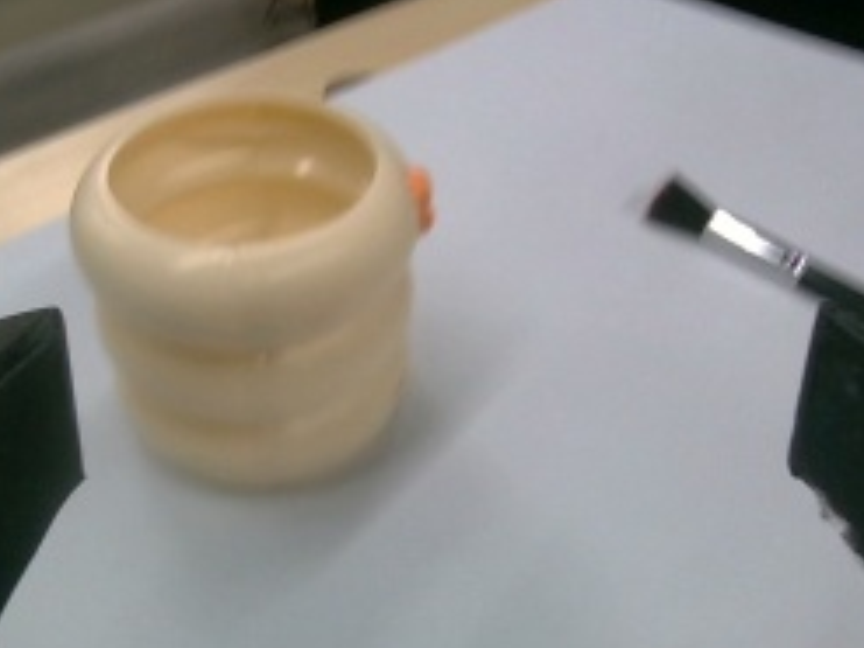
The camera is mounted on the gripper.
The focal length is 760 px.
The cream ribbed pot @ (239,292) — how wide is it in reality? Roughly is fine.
97mm

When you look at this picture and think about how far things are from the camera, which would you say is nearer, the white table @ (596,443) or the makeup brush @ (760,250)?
the white table

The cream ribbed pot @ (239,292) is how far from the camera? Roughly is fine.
192mm

